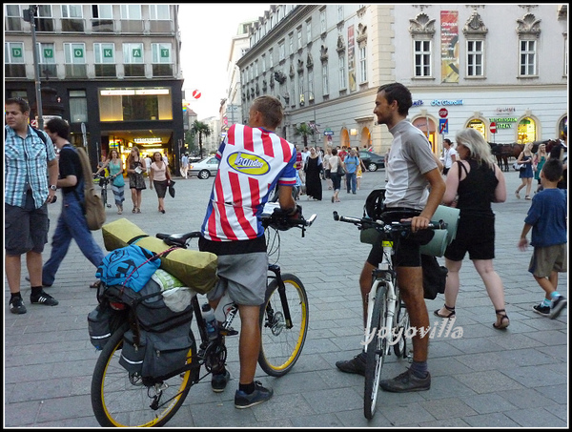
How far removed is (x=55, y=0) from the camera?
9.79 meters

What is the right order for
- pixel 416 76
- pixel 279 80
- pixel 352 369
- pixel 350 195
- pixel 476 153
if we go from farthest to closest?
1. pixel 279 80
2. pixel 416 76
3. pixel 350 195
4. pixel 476 153
5. pixel 352 369

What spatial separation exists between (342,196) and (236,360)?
15.9 meters

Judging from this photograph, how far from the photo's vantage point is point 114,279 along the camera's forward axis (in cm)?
296

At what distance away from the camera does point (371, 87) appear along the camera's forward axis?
38.9m

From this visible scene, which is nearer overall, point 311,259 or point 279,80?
point 311,259

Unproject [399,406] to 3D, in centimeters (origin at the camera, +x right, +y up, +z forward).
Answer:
(70, -117, 359)

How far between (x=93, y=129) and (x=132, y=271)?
40837 millimetres

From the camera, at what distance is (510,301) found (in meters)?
5.93

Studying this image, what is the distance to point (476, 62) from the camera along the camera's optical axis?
39031 millimetres

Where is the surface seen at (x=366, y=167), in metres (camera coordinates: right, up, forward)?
(5.13, 3.09, 37.31)

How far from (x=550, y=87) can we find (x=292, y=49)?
25.2 metres

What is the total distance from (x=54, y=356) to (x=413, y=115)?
120 feet

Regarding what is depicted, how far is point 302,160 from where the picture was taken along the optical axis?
27.7m

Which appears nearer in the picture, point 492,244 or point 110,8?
point 492,244

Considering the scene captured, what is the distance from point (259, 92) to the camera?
70438 millimetres

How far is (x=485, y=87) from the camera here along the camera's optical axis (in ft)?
128

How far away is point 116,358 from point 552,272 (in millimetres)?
4203

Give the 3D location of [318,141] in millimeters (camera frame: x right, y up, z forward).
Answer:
(2876, 6503, 51281)

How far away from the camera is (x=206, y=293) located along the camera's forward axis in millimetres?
3336

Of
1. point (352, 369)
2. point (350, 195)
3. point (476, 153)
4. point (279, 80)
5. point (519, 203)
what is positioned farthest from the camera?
point (279, 80)

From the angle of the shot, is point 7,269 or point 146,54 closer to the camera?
point 7,269

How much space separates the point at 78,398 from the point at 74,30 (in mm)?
41027
